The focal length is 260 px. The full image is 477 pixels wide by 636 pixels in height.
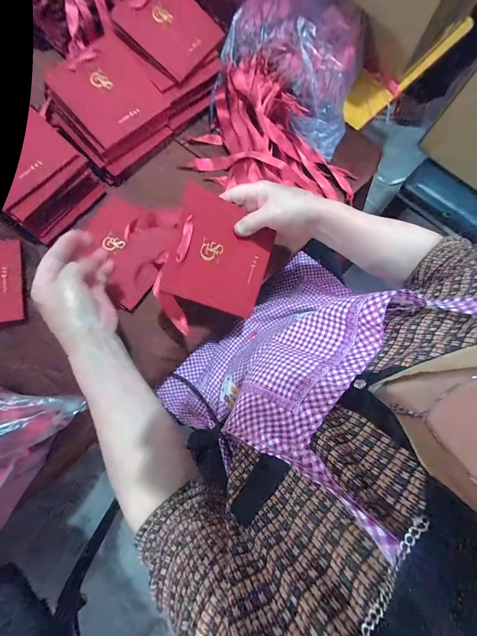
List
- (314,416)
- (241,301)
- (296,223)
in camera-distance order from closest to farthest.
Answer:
(314,416), (296,223), (241,301)

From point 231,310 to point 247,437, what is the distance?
188 millimetres

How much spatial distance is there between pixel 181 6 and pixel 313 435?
68.8 centimetres

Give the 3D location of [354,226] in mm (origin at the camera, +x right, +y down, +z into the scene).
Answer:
(161, -126, 355)

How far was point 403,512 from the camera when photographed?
5.03 inches

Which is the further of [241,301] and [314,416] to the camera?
[241,301]

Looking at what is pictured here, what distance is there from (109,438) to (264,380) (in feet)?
0.558

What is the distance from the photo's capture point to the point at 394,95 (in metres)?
0.627

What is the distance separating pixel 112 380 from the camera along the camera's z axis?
0.274 metres

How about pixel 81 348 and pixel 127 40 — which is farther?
pixel 127 40

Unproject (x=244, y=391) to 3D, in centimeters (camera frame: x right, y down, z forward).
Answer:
(0.6, 7.5, 26.4)

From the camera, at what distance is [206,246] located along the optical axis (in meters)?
0.340

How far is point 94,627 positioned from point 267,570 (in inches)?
20.37

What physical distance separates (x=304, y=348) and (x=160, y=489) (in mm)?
207

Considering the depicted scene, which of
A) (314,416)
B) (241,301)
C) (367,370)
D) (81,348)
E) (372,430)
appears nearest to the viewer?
(372,430)

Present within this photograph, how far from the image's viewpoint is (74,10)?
48.5 centimetres

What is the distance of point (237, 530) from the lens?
0.181 metres

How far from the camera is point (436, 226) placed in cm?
58.8

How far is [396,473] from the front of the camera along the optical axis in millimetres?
143

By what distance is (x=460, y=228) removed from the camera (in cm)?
56.7

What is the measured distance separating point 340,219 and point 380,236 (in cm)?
7.0

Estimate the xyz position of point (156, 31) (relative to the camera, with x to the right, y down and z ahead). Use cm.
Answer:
(-14.7, -51.5, 46.2)

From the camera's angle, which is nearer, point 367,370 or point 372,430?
point 372,430
